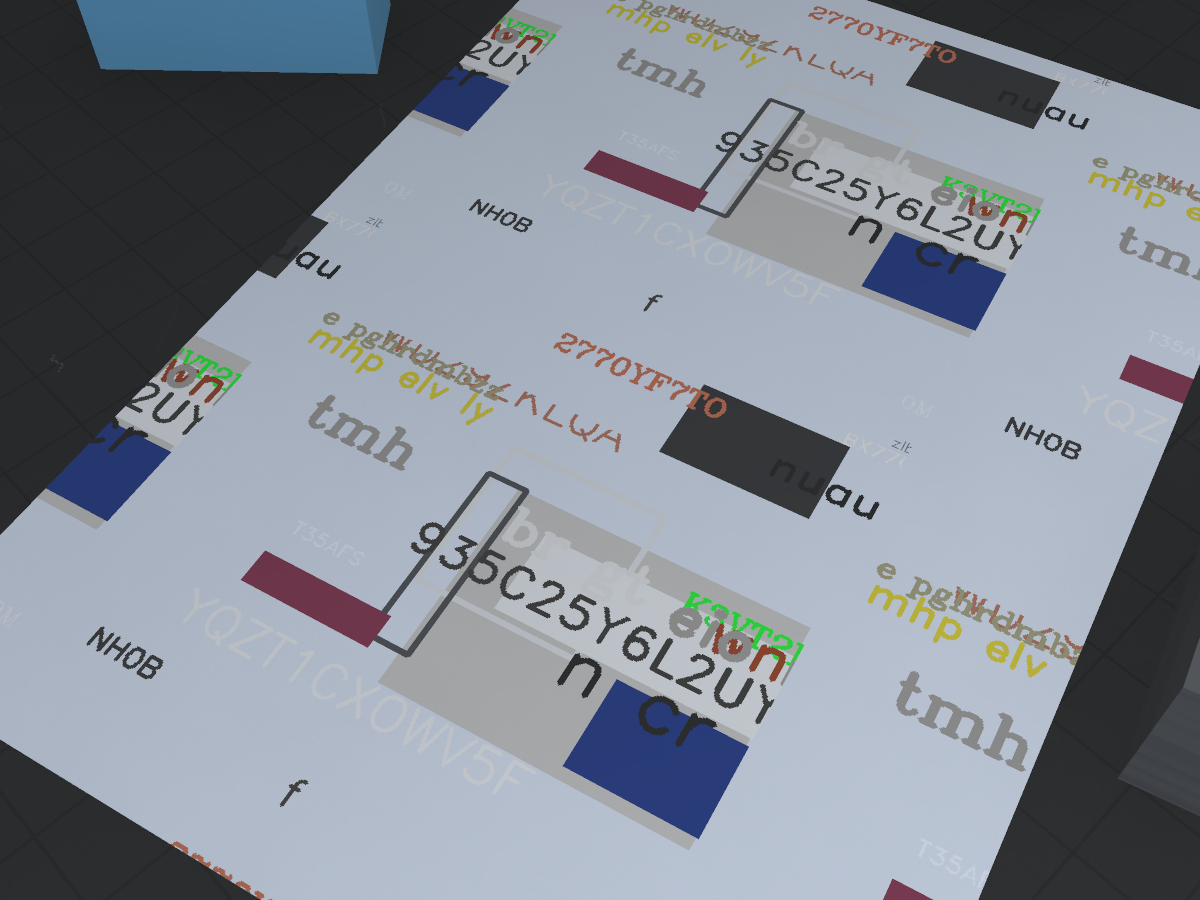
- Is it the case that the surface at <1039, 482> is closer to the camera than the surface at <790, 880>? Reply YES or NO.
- NO
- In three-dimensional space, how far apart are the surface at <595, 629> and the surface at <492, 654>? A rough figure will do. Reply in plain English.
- Measured point to point, the surface at <595, 629> and the surface at <492, 654> are 2 centimeters apart.
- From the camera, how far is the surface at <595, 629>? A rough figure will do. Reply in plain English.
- From the viewpoint of this photo, the surface at <595, 629> is 29 centimeters away.
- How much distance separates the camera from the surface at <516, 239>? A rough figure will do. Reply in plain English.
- The surface at <516, 239> has a depth from the camera of 35 centimeters.
